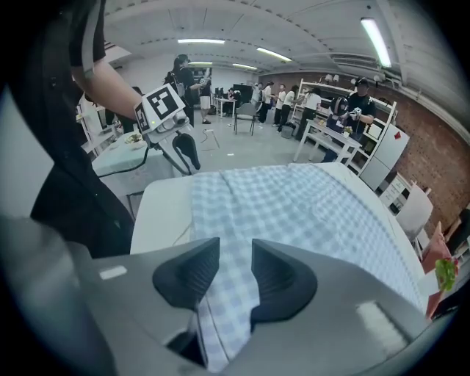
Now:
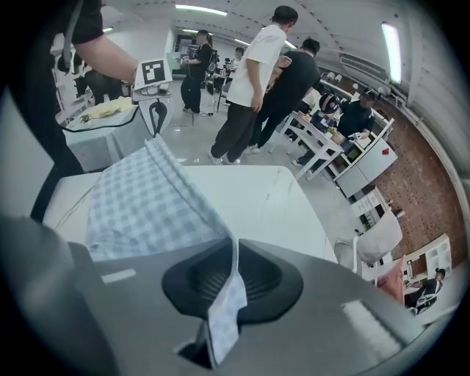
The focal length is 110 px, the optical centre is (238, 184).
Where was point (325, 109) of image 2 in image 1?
[337, 111]
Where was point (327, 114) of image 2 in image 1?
[340, 116]
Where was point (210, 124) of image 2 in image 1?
[234, 145]
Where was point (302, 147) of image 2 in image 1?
[320, 151]
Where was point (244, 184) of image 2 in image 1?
[331, 173]
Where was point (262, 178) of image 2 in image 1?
[336, 170]
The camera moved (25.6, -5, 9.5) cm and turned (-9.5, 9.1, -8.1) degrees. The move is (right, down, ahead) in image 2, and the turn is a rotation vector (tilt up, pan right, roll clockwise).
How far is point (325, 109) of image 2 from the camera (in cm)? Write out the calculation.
In image 1: (337, 111)
Lens distortion: too large to triangulate
Depth by eye ~ 94.5 cm
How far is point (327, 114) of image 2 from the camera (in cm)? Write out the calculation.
In image 1: (340, 116)
Lens distortion: too large to triangulate
Depth by eye ~ 99.7 cm
